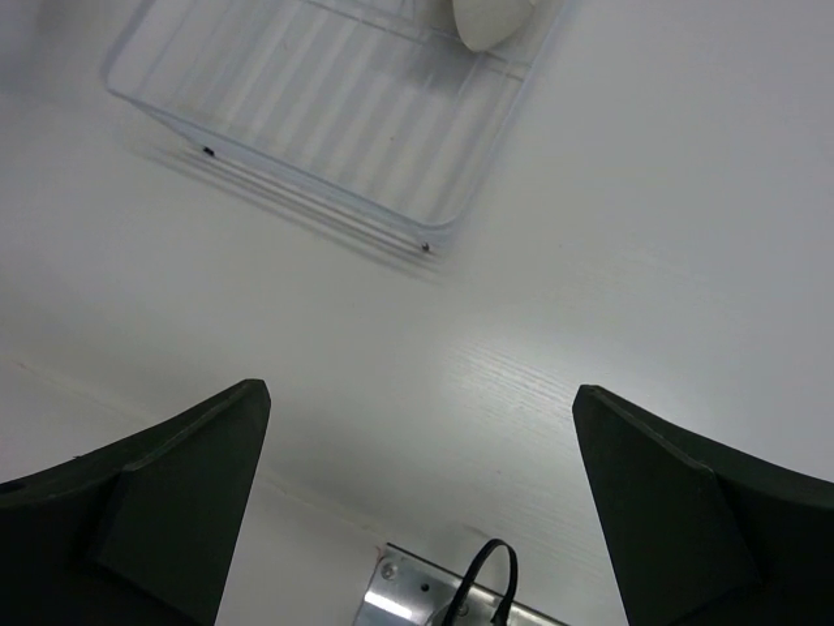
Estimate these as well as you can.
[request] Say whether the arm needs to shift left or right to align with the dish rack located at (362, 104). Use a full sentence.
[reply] In this image, the dish rack located at (362, 104) sits on the gripper's left.
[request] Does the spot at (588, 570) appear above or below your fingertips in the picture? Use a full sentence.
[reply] In the picture, the spot at (588, 570) is below the fingertips.
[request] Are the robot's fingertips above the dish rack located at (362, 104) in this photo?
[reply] No.
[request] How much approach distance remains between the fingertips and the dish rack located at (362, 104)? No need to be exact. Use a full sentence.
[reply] The approach depth from the fingertips to the dish rack located at (362, 104) is about 39 cm.
